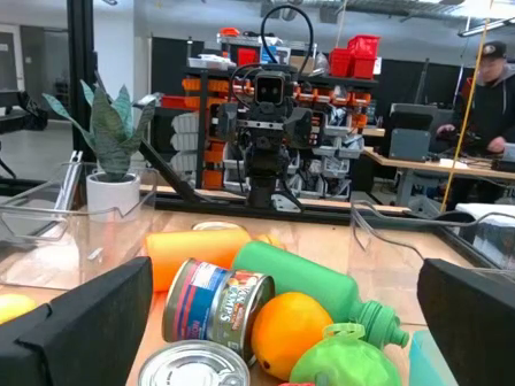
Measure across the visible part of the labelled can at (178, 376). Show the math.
Actual size: about 8.3 cm
Edges: (139, 376), (248, 376)
Size in the image = 248 - 139 = 109 px
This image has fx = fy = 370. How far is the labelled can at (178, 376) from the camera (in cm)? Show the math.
Depth = focal length * actual size / size in the image = 370 * 8.3 / 109 = 28.2 cm
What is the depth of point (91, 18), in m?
0.670
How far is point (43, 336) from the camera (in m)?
0.061
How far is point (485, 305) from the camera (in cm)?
7.9
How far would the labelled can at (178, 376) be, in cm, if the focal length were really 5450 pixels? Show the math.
Depth = focal length * actual size / size in the image = 5450 * 8.3 / 109 = 415.0 cm
